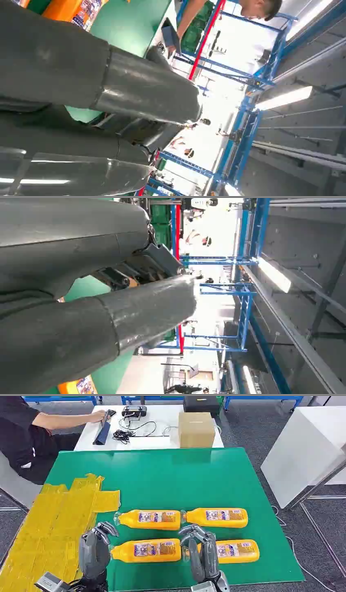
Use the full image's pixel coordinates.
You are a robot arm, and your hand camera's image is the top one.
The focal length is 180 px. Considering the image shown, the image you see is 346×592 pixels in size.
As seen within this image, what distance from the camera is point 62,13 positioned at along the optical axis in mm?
318
